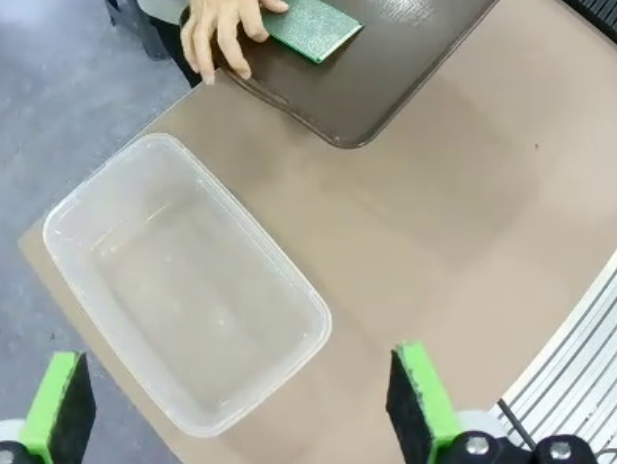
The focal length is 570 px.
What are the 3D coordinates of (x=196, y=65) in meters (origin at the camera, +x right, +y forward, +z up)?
(-0.123, 0.600, 0.185)

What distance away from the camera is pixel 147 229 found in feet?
2.37

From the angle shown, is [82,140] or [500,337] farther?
[82,140]

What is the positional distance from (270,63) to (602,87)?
53.7cm

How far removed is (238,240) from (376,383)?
0.818ft

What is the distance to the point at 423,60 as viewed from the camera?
0.58 meters

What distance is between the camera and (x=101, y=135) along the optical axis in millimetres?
1733

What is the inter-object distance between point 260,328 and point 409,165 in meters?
0.29

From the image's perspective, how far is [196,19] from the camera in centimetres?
57.7

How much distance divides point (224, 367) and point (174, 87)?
52.07 inches

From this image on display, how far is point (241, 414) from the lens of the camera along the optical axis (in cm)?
56.5

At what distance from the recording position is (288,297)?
0.70 m

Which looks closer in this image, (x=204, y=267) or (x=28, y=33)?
(x=204, y=267)

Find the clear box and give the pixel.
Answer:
[193, 287]

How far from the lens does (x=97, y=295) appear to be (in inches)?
25.56

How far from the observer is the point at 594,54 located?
79.7 centimetres

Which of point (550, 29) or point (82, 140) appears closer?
point (550, 29)

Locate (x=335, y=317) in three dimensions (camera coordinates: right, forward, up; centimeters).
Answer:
(3.5, 69.4, -10.6)
